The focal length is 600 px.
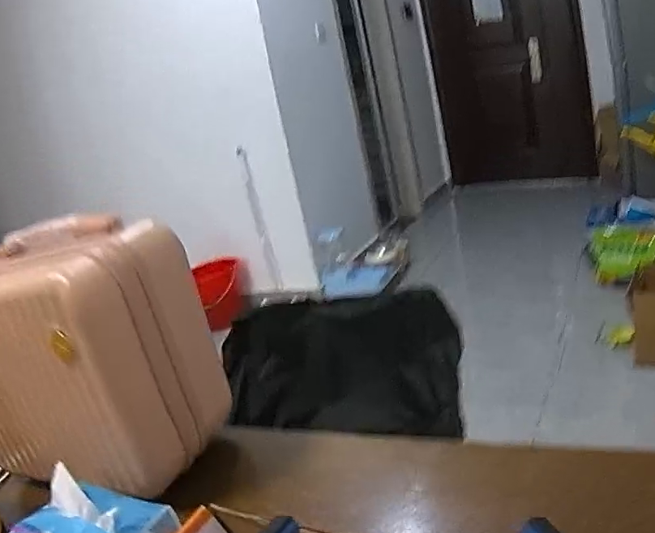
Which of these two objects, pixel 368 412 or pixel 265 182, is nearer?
pixel 368 412

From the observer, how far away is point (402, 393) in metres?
1.15

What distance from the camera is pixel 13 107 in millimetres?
3432

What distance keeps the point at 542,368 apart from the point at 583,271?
90.1 cm

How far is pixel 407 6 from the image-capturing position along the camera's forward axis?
4245 millimetres

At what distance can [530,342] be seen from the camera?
7.220 feet

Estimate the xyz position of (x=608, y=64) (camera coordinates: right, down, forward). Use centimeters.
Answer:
(196.1, -156.9, 391.2)

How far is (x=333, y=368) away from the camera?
3.944 ft

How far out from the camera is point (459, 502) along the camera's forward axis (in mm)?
430

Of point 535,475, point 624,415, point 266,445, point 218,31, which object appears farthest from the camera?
point 218,31

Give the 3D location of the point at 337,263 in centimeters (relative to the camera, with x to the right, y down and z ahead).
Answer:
(5.2, -1.7, 316.3)

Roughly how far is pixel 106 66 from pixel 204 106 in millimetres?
704

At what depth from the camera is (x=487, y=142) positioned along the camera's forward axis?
4551 mm

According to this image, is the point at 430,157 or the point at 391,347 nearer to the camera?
the point at 391,347

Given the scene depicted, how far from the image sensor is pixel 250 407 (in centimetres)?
120.7

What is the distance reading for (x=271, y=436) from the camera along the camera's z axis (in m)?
0.59

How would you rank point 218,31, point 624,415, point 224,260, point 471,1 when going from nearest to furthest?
point 624,415
point 218,31
point 224,260
point 471,1

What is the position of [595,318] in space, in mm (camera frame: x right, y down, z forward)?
(1066, 183, 2241)

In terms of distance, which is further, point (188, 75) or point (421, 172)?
point (421, 172)

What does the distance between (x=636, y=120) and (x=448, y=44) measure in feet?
7.64

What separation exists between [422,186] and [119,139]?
2193 millimetres

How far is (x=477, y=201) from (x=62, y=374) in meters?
4.06

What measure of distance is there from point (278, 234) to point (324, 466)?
2.47 m
